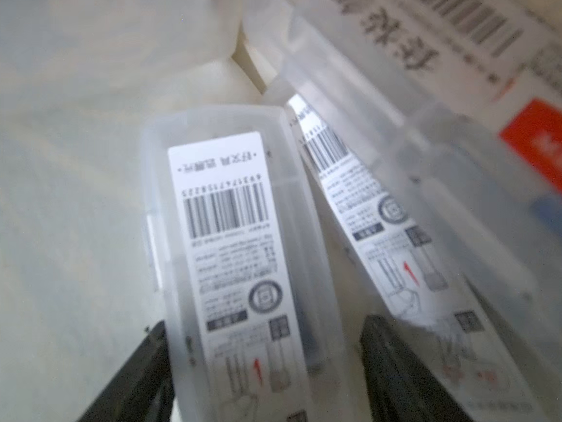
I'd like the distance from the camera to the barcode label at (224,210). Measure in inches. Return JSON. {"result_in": 4}
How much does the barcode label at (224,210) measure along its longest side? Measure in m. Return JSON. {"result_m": 0.02}
